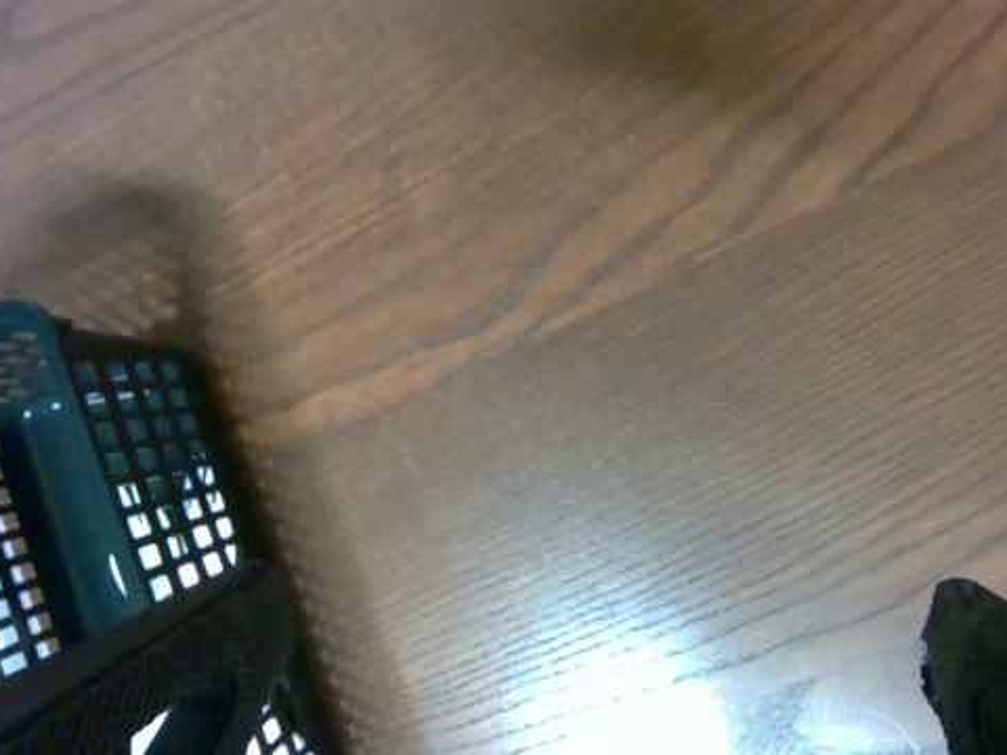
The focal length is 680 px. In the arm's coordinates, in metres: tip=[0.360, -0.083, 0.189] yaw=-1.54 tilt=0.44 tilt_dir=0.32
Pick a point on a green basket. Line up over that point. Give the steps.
Green basket: pixel (63, 483)
Spot straight below the gripper: (666, 453)
Offset right in the image: about -0.285 m
Offset up in the image: about -0.021 m
Image right, in the arm's axes = (cos(yaw), sin(yaw)) = (cos(-1.54), sin(-1.54)) = (0.031, -1.000)
Image up, in the arm's axes = (-sin(yaw), cos(yaw)) = (1.000, 0.031)
Move = offset right * image right + offset up * image up = -0.285 * (0.031, -1.000) + (-0.021) * (1.000, 0.031) = (-0.030, 0.284) m
Target = tip + move = (0.360, -0.083) + (-0.030, 0.284) = (0.330, 0.201) m
Distance to move = sqrt((-0.030)^2 + 0.284^2) = 0.286 m
Already lined up (within 0.02 m)? 0.286 >= 0.02, so no
